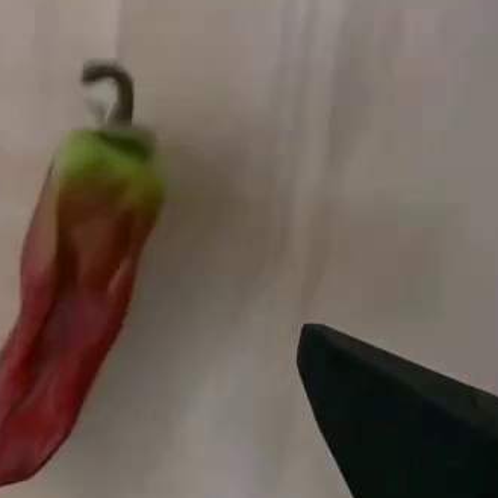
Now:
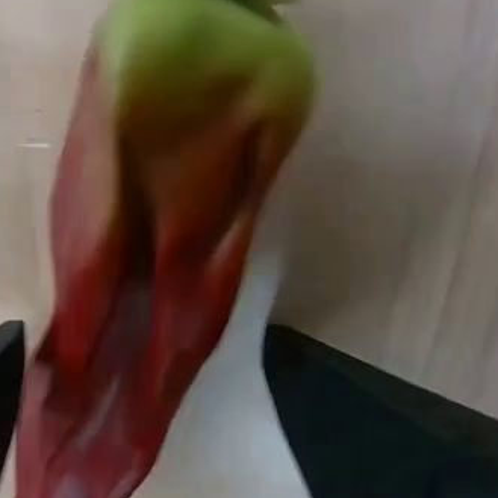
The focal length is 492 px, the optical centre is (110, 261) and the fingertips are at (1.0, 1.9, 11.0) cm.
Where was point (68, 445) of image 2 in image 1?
[17, 410]
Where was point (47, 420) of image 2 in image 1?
[6, 388]
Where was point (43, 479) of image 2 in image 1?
out of view
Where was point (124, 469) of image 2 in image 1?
[53, 431]
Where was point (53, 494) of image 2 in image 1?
[4, 448]
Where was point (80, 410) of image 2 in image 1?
[27, 384]
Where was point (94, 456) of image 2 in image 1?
[32, 420]
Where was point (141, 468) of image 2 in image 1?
[64, 430]
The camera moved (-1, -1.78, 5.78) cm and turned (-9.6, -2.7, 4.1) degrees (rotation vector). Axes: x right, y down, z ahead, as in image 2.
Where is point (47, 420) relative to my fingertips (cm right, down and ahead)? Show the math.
Match in image 1: (6, 388)
Lens distortion: small
With the camera's turn undone = (6, 388) rotated by (9.6, 2.7, -4.1) degrees = (39, 308)
Shift in y = 308 − 420 = -112 px
Pixels from centre = 308 − 261 = 47 px
Depth = (focal length × move down − pixels from centre × move ahead) / shift = (492 × (-1.78) − 47 × 5.78) / (-112) = (-875.76 − 271.66) / (-112) = -1147.42 / (-112) = 10.2 cm
Right of the camera = (x − centre x) × depth / focal length = (47 − 110) × 10.2 / 492 = -1.3 cm
Down from the camera = (y − centre y) × depth / focal length = (420 − 261) × 10.2 / 492 = 3.3 cm
Offset = (right, down, depth) − fingertips = (-1.3, 3.3, 10.2) − (1.0, 1.9, 11.0) = (-2.3, 1.4, -0.8) cm
Between the fingers? maybe
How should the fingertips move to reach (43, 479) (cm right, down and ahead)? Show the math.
Match in image 1: out of view, so can't triangulate
Depth by eye ≈ 10.1 cm
Right of the camera = (x − centre x) × depth / focal length = (43 − 110) × 10.1 / 492 = -1.4 cm
Down from the camera = (y − centre y) × depth / focal length = (479 − 261) × 10.1 / 492 = 4.5 cm
Offset = (right, down, depth) − fingertips = (-1.4, 4.5, 10.1) − (1.0, 1.9, 11.0) = (-2.4, 2.6, -0.9) cm
Between the fingers? no
